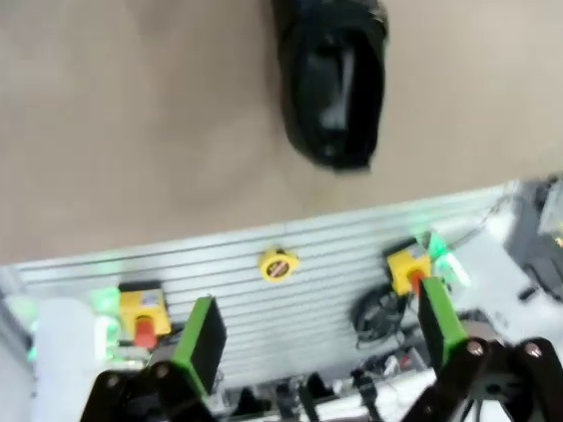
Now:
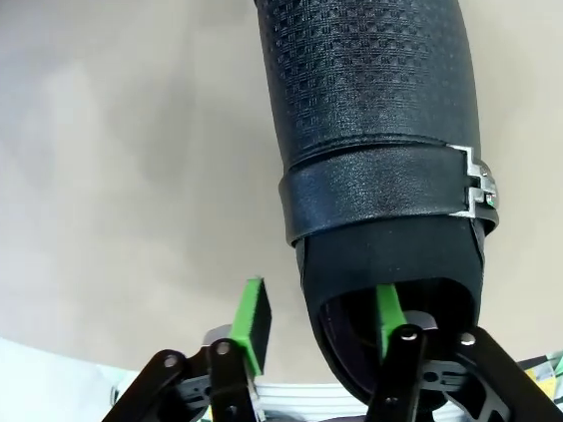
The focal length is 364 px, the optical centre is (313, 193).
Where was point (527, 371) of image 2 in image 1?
[404, 253]
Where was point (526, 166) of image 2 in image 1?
[397, 41]
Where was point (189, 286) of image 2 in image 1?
[157, 132]
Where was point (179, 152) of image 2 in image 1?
[176, 14]
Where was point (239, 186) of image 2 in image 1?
[216, 40]
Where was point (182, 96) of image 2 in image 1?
out of view
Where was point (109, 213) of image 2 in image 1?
[99, 69]
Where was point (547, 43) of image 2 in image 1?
out of view
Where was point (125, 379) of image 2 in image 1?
[41, 312]
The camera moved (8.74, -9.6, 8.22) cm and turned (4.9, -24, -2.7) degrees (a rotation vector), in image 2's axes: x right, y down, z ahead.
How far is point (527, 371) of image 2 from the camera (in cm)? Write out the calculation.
In image 1: (404, 253)
Lens distortion: too large to triangulate
Depth by eye: about 44.3 cm
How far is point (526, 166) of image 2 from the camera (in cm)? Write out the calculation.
In image 1: (397, 41)
Lens distortion: too large to triangulate
Depth by eye: about 18.5 cm
